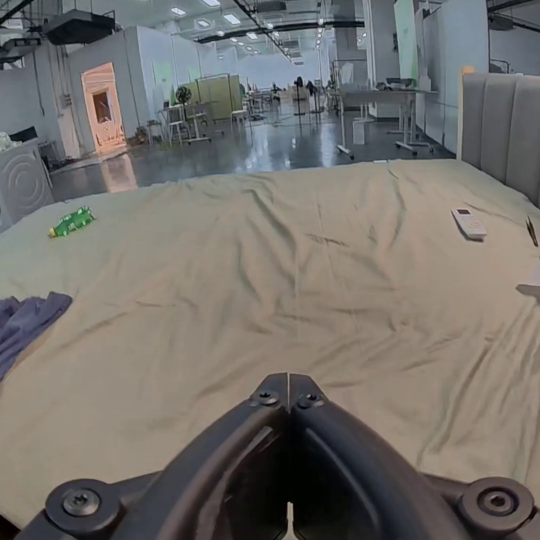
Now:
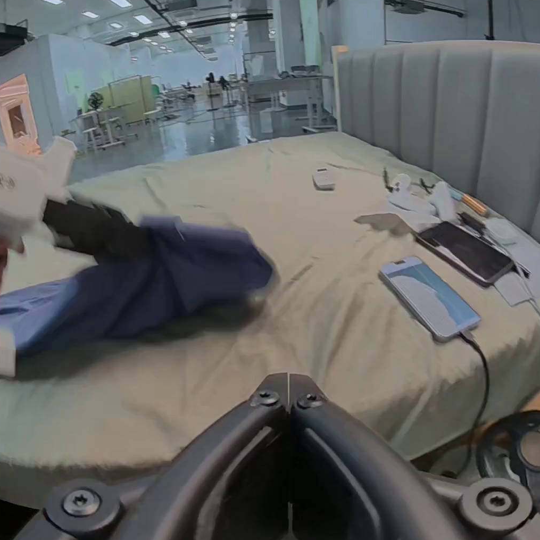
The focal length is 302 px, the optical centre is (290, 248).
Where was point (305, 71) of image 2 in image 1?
[402, 84]
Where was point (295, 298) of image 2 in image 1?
[479, 396]
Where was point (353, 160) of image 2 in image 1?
[490, 202]
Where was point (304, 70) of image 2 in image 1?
[400, 83]
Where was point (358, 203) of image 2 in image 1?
[512, 264]
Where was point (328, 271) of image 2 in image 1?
[507, 361]
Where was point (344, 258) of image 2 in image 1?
[519, 343]
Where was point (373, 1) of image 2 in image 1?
[475, 17]
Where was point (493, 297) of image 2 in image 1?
out of view
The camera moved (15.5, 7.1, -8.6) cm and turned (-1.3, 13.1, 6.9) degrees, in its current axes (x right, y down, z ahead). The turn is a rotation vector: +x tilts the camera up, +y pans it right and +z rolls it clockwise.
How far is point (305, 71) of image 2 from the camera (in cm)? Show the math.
In image 1: (402, 84)
Lens distortion: too large to triangulate
Depth by eye: about 332.7 cm
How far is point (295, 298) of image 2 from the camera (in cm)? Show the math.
In image 1: (479, 396)
Lens distortion: too large to triangulate
Depth by eye: about 39.8 cm
